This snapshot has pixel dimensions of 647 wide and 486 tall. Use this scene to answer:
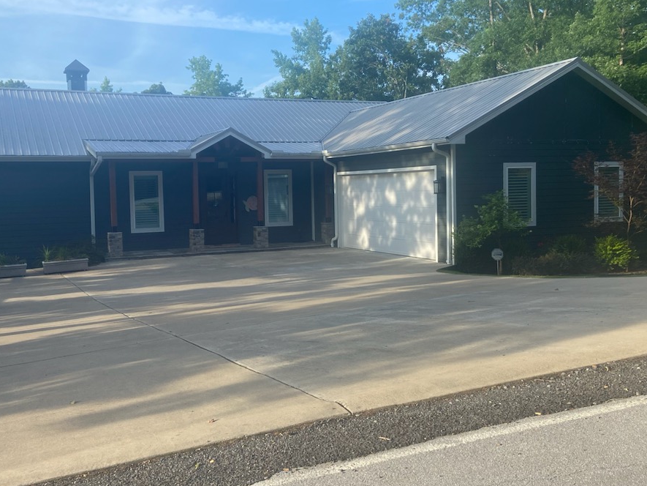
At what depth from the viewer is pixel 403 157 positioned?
57.9 ft

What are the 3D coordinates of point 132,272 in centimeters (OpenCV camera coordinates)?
(-437, 68, 1589)

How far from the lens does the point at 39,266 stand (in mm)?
17839

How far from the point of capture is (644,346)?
7617 mm

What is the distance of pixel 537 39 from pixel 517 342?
26.0 metres

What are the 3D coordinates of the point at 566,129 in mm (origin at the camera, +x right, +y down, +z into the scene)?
(5917, -2766, 17449)

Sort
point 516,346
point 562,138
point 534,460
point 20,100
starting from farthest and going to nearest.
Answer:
point 20,100, point 562,138, point 516,346, point 534,460

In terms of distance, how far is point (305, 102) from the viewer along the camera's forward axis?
26.7 meters

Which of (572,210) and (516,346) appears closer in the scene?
(516,346)

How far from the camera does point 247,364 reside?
7196 millimetres

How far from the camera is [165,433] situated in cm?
526

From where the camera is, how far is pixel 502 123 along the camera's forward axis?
653 inches

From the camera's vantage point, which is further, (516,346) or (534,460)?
(516,346)

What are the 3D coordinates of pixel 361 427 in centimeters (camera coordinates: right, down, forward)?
(28, 137, 530)

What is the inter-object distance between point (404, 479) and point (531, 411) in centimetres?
171

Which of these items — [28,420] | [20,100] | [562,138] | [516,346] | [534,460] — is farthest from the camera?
[20,100]

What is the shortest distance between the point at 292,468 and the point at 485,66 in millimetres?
31549

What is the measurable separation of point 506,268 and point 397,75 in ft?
96.3

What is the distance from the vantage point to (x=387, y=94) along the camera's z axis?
43.1 metres

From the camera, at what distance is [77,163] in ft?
61.3

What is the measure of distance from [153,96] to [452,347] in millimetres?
19193

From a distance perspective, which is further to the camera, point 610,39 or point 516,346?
point 610,39

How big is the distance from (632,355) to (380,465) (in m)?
3.82
